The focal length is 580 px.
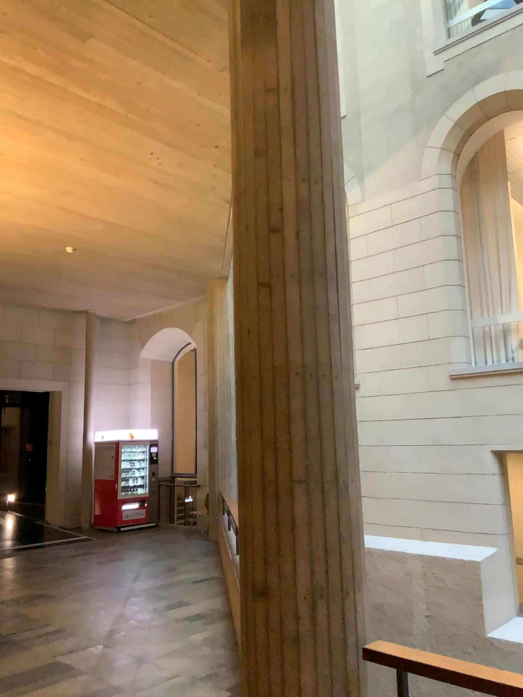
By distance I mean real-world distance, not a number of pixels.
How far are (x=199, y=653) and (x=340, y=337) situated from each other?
3.39 meters

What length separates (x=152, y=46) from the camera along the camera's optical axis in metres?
4.50

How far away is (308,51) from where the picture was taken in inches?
104

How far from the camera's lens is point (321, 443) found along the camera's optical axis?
7.68 feet

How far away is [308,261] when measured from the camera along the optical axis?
2.47 m

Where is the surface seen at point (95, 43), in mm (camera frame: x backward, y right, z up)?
(-4371, -1244, 2244)

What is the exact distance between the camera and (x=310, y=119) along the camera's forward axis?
2.60m

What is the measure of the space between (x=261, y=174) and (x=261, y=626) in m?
1.89

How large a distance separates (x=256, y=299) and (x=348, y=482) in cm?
86

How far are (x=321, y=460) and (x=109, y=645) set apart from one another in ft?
11.4

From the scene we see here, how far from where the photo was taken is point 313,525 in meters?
2.29

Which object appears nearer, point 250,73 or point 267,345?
point 267,345

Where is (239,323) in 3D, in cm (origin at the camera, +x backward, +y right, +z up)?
(-255, -9, 7)

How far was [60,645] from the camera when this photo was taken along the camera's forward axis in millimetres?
4730

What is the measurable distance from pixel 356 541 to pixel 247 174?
1689 millimetres

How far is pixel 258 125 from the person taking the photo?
2.65 meters

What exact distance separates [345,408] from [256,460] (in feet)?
1.44

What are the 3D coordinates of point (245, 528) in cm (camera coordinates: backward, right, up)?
(-240, -6, -78)

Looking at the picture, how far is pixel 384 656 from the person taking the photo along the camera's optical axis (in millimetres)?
2150

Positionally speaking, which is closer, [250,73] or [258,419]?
[258,419]
